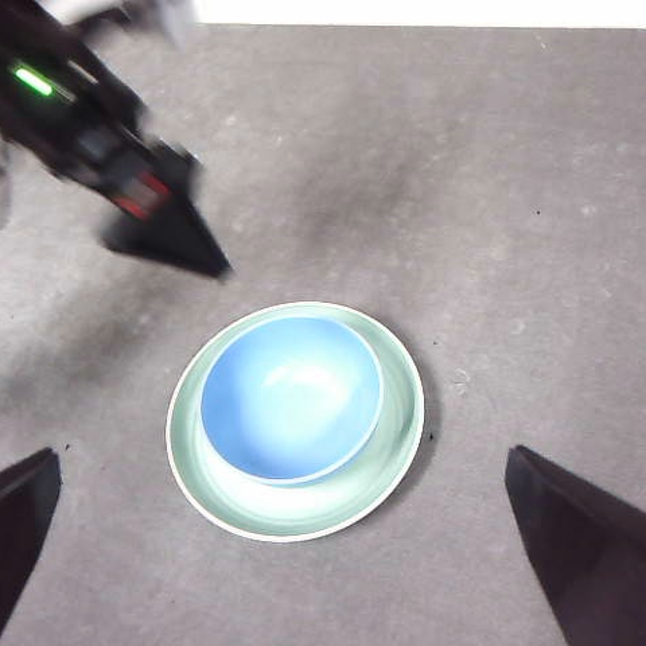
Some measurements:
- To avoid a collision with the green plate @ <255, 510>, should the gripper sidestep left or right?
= right
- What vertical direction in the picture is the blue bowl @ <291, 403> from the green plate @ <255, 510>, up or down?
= up
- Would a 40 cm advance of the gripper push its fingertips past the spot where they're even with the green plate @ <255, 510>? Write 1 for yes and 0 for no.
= 1
